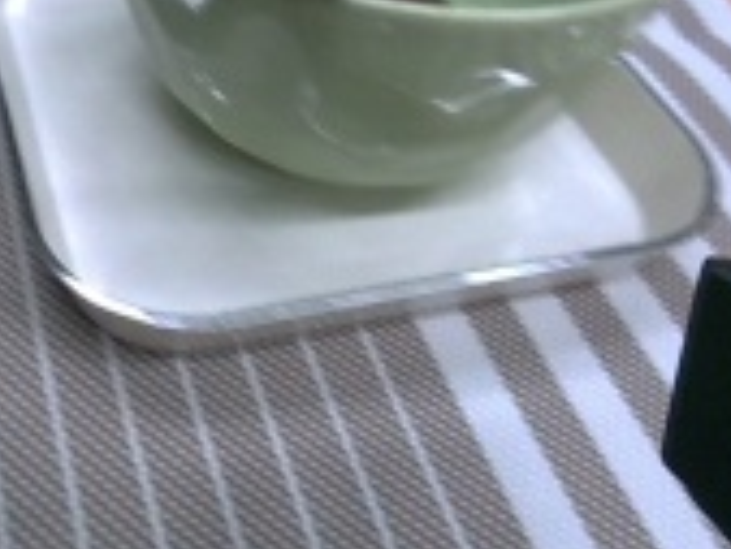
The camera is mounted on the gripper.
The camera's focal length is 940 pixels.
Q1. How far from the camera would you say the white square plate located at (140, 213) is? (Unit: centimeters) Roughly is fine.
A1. roughly 20 cm

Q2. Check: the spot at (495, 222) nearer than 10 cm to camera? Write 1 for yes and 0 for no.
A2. 0

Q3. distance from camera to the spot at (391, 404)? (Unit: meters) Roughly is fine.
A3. roughly 0.19 m

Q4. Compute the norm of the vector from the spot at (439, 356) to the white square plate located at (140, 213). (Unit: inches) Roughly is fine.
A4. roughly 3 in

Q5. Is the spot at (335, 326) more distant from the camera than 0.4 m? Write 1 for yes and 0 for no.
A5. 0

